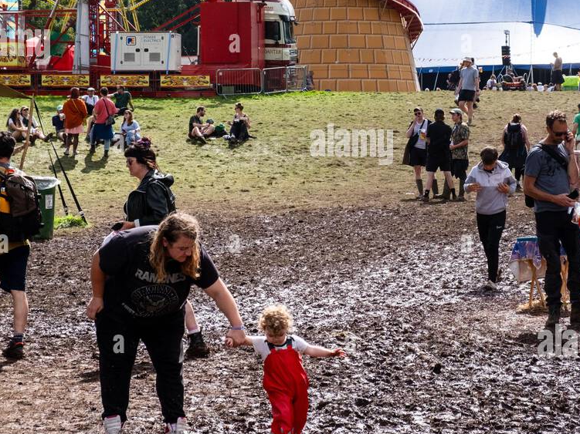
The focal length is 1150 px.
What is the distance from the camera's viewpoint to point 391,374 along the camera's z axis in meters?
8.56

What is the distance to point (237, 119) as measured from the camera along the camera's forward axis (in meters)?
25.8

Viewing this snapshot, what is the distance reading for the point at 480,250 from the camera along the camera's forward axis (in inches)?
571

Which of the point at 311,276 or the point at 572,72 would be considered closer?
the point at 311,276

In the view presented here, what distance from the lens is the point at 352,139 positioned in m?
26.2

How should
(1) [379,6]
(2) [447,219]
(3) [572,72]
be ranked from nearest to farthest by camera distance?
(2) [447,219]
(1) [379,6]
(3) [572,72]

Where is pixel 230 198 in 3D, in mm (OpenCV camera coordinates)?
(-1073, -337, 20868)

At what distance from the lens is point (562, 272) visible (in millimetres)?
10868

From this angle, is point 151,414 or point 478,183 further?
point 478,183

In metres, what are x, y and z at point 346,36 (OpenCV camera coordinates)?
(1.83, -5.87, 37.10)

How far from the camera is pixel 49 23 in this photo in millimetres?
34358

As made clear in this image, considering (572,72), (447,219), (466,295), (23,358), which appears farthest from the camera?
(572,72)

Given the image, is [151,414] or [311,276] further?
[311,276]

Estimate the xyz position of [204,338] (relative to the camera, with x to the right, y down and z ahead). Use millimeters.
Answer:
(-730, 1041, 9904)

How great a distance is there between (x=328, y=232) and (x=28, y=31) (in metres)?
23.0

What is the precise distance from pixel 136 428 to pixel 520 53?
42608mm

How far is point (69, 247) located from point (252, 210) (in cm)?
442

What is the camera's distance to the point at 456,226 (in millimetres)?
16532

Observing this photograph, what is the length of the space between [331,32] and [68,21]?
8577 millimetres

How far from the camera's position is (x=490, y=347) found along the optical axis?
941 centimetres

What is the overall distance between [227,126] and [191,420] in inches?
792

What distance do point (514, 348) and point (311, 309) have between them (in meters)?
2.60

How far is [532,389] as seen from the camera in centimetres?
799
